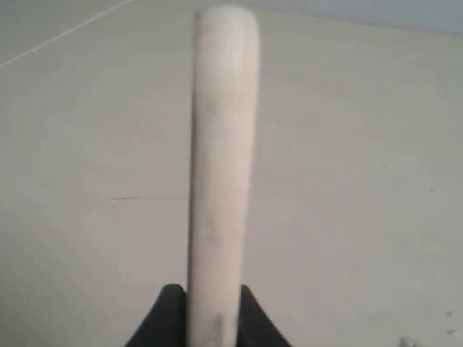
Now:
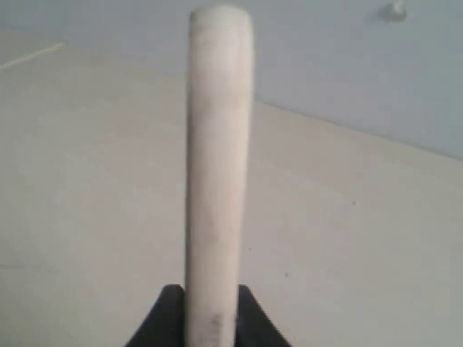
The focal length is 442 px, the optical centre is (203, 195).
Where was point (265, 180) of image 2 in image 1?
[385, 98]
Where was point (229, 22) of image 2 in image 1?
moved
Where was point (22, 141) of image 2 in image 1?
[121, 82]
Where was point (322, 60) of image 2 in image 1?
out of view
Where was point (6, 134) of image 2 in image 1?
[105, 77]
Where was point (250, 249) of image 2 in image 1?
[383, 167]
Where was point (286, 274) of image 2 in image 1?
[429, 189]
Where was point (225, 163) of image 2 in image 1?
moved
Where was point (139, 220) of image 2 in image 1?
[256, 147]
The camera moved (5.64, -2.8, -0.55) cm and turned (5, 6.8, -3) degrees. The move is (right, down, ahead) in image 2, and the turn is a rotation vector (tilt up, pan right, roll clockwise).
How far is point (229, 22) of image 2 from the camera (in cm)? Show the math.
In image 1: it moved, so can't triangulate
Depth by eye ≈ 7.0 cm
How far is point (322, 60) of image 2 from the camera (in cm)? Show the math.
In image 1: out of view, so can't triangulate
Depth by eye ≈ 47.5 cm
